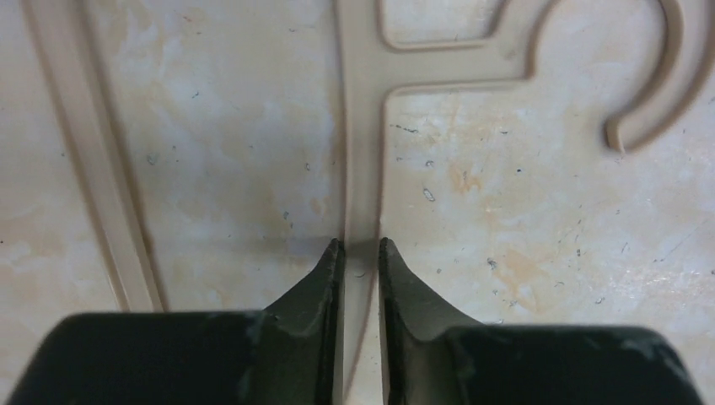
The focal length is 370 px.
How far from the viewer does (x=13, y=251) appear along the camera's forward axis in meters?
0.150

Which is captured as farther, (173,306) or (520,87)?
(173,306)

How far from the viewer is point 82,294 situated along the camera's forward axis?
15.7 centimetres

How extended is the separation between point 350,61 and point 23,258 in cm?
15.8

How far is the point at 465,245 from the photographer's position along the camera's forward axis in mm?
154

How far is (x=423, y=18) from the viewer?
0.407 ft

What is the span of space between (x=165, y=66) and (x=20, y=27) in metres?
0.048

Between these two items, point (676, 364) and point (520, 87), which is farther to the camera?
point (520, 87)

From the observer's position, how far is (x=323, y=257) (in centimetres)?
12.2

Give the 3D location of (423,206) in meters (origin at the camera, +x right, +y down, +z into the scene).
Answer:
(0.024, 0.002, 0.147)

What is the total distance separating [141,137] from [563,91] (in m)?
0.158

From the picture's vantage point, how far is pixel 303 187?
143mm

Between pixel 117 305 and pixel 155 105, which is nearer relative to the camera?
pixel 155 105

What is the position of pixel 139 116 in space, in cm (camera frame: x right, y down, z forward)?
(-8.2, -3.2, 13.3)

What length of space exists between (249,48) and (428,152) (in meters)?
0.075

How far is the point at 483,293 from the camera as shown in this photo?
0.162m

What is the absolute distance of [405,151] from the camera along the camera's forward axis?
0.458 feet

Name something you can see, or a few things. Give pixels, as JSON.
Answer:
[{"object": "beige hanger", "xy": [362, 126]}]
